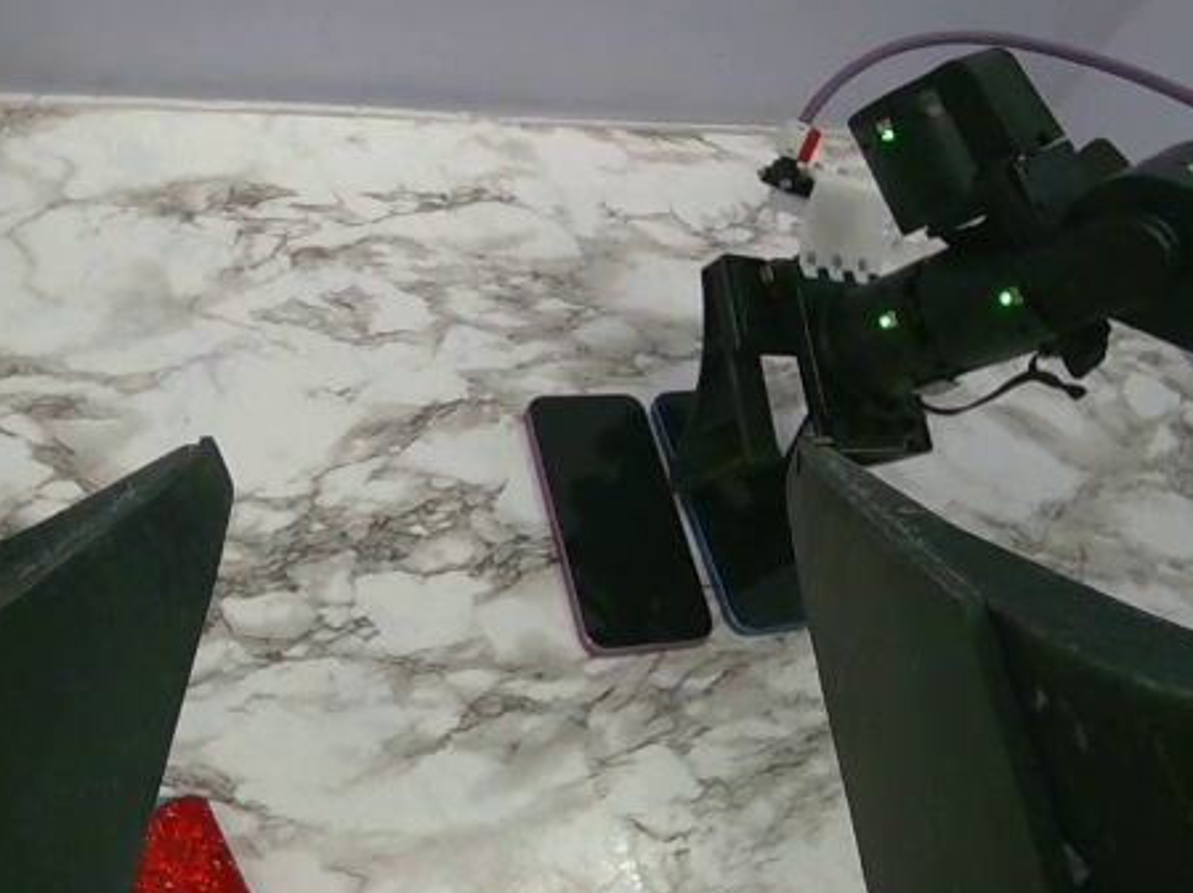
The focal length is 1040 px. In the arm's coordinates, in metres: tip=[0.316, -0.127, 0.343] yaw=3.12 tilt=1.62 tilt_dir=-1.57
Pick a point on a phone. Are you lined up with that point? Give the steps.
Phone: at (633, 583)
Spot straight below the gripper: below the image
Offset right in the image ≈ 0.151 m
Offset up in the image ≈ 0.177 m
Image right, in the arm's axes = (cos(yaw), sin(yaw)) = (cos(3.12), sin(3.12)) = (-1.000, 0.022)
Image up, in the arm's axes = (-sin(yaw), cos(yaw)) = (-0.022, -1.000)
Move = offset right × image right + offset up × image up = 0.151 × (-1.000, 0.022) + 0.177 × (-0.022, -1.000) = (-0.155, -0.174) m
Goal = tip + move = (0.316, -0.127) + (-0.155, -0.174) = (0.161, -0.301) m
Distance to move = √((-0.155)² + (-0.174)²) = 0.233 m
Lined up (within 0.02 m)? 0.233 ≥ 0.02, so no
